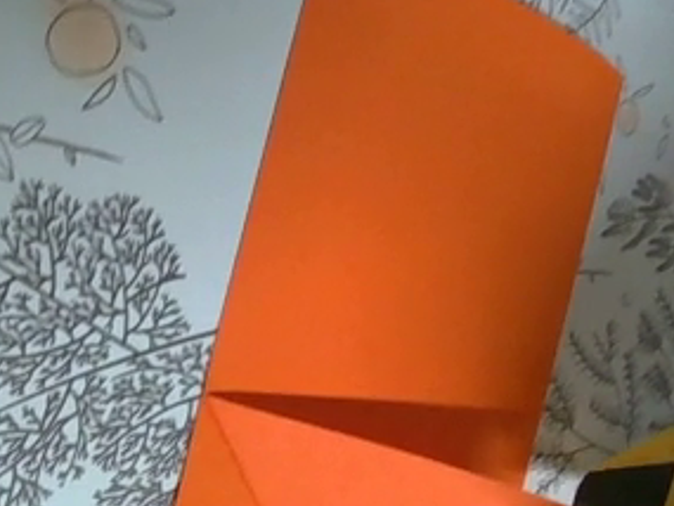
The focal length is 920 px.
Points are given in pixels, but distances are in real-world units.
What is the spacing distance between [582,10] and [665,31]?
1.47 inches

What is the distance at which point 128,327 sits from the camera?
15.7cm

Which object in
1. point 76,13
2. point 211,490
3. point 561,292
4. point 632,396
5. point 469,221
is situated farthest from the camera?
point 632,396

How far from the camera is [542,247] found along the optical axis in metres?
0.226

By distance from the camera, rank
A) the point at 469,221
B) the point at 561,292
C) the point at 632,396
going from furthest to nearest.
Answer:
the point at 632,396
the point at 561,292
the point at 469,221

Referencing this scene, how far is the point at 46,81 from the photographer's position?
0.471ft

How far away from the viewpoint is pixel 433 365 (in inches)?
8.10

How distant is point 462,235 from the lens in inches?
8.15

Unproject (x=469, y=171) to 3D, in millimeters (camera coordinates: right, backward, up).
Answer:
(29, -206, 18)

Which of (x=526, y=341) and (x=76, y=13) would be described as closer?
(x=76, y=13)

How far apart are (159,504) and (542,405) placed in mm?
109

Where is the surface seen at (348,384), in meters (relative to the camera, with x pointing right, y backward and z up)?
(0.002, -0.190, -0.027)

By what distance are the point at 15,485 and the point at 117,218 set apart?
0.154ft

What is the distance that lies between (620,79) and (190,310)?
0.136 metres

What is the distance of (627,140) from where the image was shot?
24.6 centimetres

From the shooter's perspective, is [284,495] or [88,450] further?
[284,495]

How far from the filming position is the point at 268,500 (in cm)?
17.7

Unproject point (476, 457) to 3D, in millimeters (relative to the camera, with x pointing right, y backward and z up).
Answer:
(33, -218, -48)

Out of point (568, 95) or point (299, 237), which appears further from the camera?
point (568, 95)

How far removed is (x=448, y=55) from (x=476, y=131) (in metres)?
0.018

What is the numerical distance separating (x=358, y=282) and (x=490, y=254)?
0.040 m

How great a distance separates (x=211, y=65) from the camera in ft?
0.534

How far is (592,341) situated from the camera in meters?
0.245
